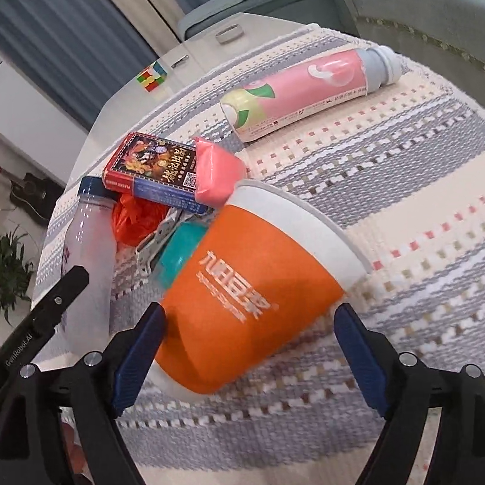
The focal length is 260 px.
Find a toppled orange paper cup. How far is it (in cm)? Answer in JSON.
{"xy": [252, 296], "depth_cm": 10.6}
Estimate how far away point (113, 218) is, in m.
0.191
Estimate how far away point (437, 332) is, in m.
0.099
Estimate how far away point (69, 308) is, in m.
0.163
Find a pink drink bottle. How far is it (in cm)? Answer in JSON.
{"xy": [306, 86], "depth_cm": 17.3}
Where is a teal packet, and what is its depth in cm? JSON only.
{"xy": [178, 251], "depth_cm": 16.7}
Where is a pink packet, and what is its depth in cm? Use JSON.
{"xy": [215, 173], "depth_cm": 16.6}
